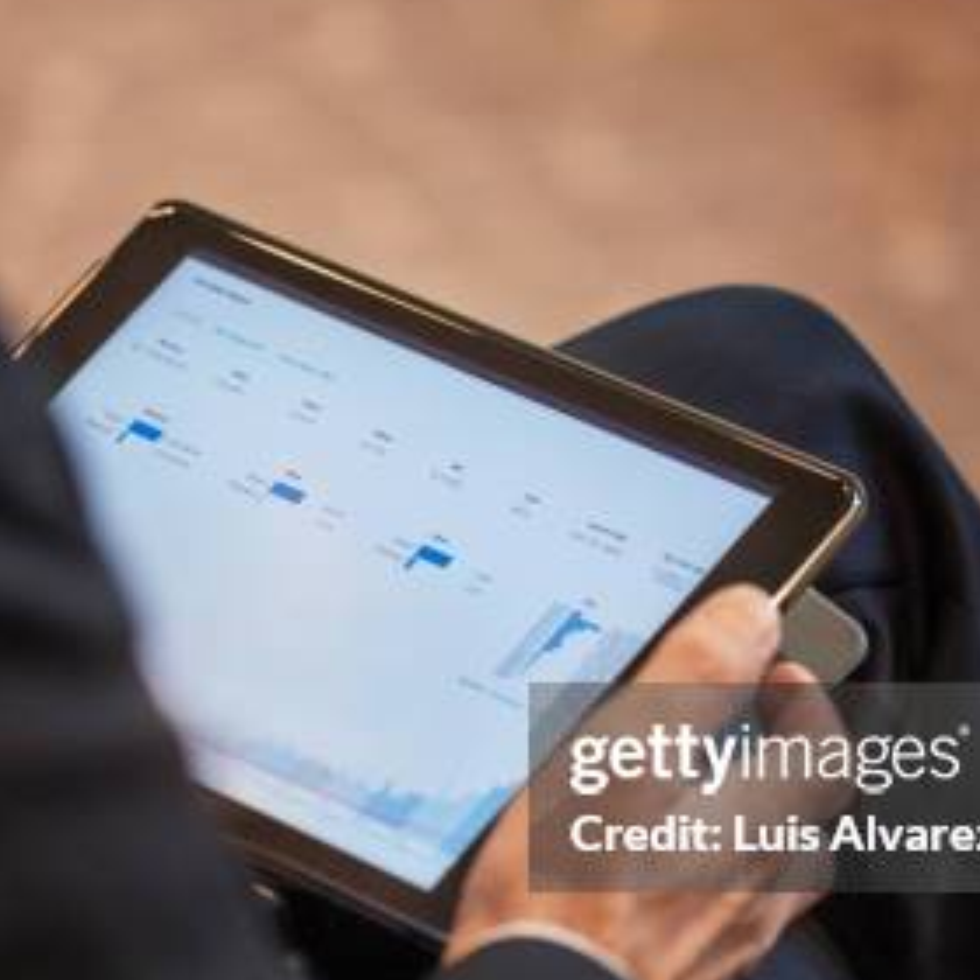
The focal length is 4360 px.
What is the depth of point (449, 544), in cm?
124.5
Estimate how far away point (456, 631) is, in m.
1.23
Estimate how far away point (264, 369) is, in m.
1.27
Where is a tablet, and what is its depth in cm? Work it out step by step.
Location: (383, 540)
Edge pixels: (19, 351), (789, 596)
Span in pixels = √((789 - 19)² + (596 - 351)²) = 808 px
Physical span ≈ 23.0 cm
Distance = focal length × physical span / span in pixels = 4360 × 23.0 / 808 = 124.1 cm
